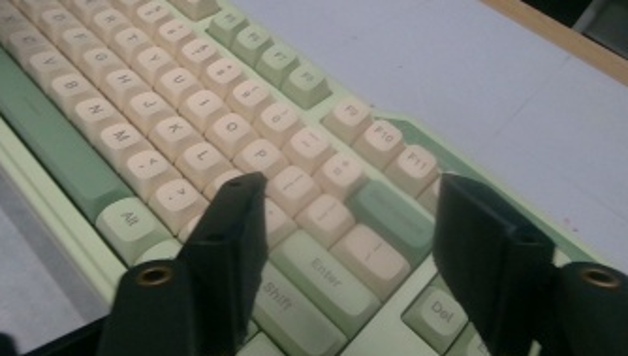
<question>Please tell me the depth of the surface at <143, 89> as seen from the camera.
[A] 0.186 m [B] 0.381 m</question>
<answer>[A] 0.186 m</answer>
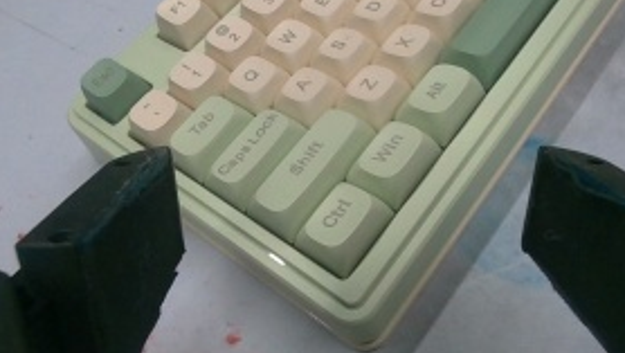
<question>Please tell me the depth of the surface at <203, 52> as seen from the camera.
[A] 0.053 m [B] 0.098 m [C] 0.181 m</question>
<answer>[C] 0.181 m</answer>
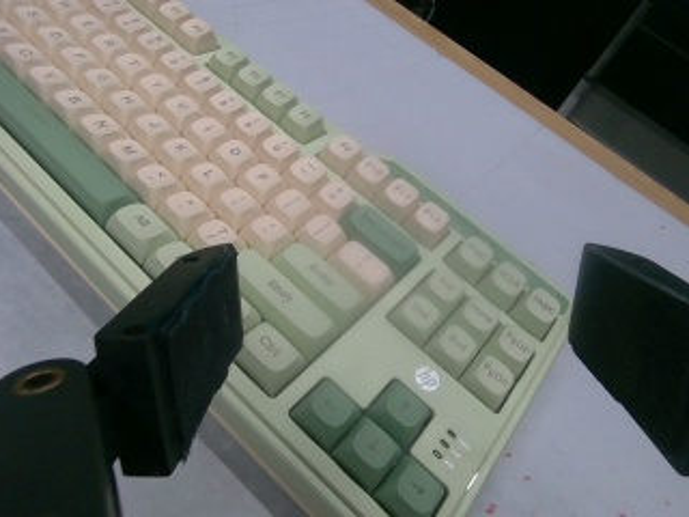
<question>Please tell me the depth of the surface at <599, 222> as seen from the camera.
[A] 0.199 m [B] 0.117 m [C] 0.340 m</question>
<answer>[C] 0.340 m</answer>
